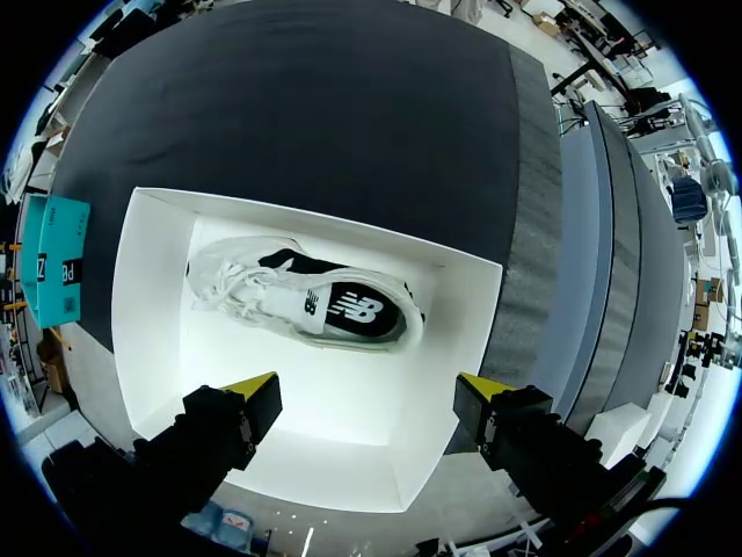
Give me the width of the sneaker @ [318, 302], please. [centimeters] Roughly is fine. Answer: 8 cm wide.
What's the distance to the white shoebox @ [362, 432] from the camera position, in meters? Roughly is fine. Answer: I'd say 0.33 m.
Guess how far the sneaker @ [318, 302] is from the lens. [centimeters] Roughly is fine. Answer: Around 22 cm.
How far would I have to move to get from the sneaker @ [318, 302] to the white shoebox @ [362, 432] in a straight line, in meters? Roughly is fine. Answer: 0.24 m or so.
